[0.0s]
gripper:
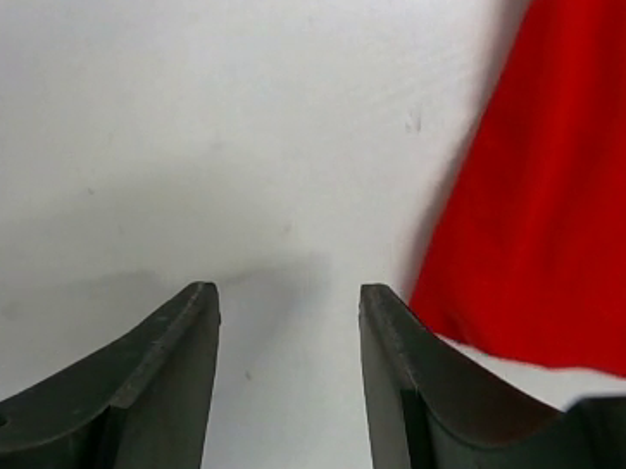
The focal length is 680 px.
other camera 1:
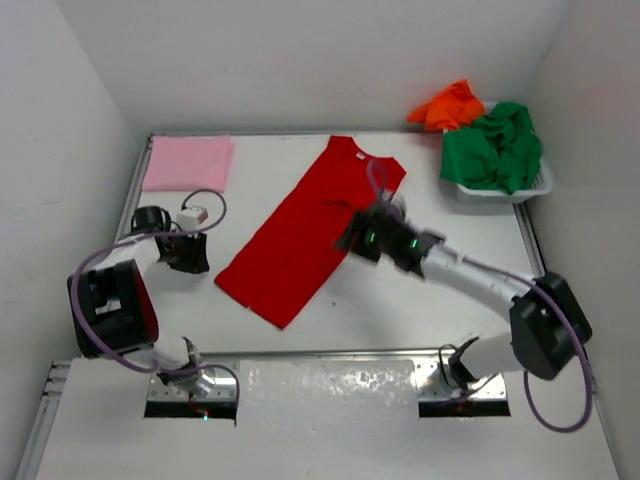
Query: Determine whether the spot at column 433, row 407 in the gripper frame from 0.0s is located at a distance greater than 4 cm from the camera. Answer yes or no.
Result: yes
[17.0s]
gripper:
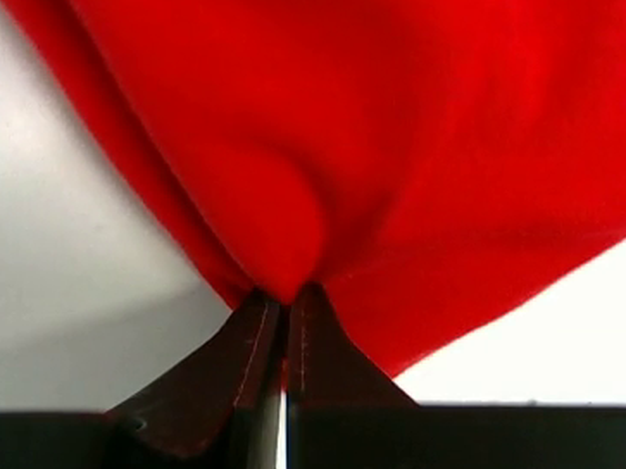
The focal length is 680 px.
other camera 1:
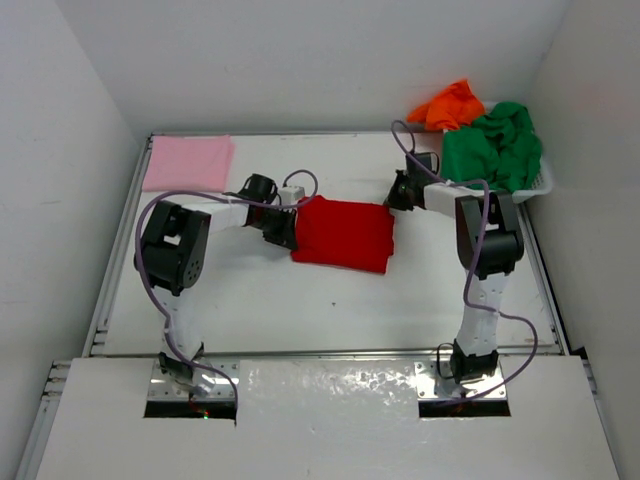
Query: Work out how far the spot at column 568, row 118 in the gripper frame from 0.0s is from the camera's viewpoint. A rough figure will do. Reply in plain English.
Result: The depth is 16 cm.
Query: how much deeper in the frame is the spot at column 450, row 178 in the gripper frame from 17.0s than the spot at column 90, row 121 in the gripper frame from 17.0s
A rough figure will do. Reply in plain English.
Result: About 3 cm further away.
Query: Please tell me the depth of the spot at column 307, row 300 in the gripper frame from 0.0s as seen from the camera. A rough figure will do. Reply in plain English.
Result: It's roughly 18 cm from the lens.
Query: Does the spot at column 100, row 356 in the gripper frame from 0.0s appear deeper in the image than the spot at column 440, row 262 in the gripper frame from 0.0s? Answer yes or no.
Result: no
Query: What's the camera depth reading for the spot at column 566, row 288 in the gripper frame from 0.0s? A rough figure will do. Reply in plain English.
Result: Looks like 18 cm.
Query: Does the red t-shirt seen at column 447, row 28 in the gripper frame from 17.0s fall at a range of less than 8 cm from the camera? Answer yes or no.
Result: no
